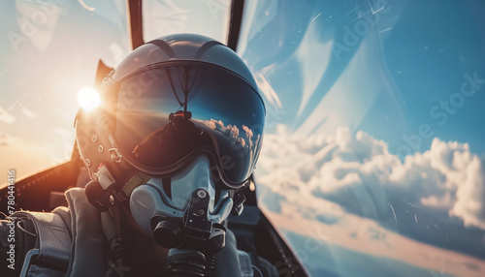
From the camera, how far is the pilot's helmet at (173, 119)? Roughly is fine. 0.46 m
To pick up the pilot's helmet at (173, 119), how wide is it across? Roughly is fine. 0.26 m
